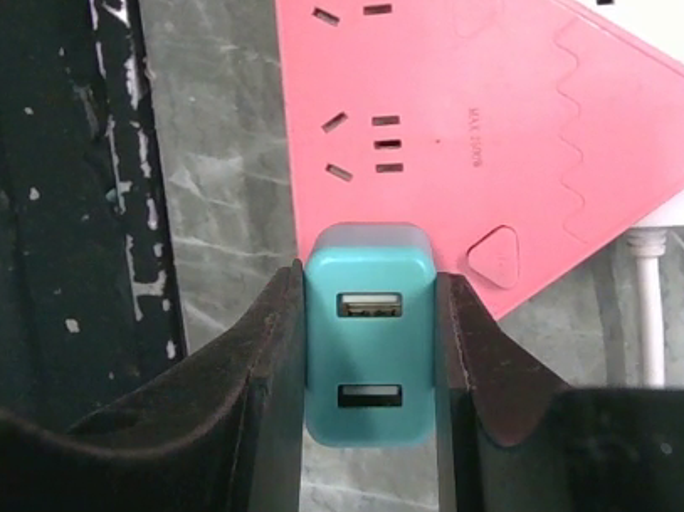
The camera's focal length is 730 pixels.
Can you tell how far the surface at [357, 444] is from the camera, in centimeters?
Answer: 14.7 cm
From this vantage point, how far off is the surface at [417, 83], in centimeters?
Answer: 18.8 cm
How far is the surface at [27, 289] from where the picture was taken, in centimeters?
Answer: 22.8 cm
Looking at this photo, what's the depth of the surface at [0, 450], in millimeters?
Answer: 40 mm
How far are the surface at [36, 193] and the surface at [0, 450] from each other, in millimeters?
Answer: 199 mm
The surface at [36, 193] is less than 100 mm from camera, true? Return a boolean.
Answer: false
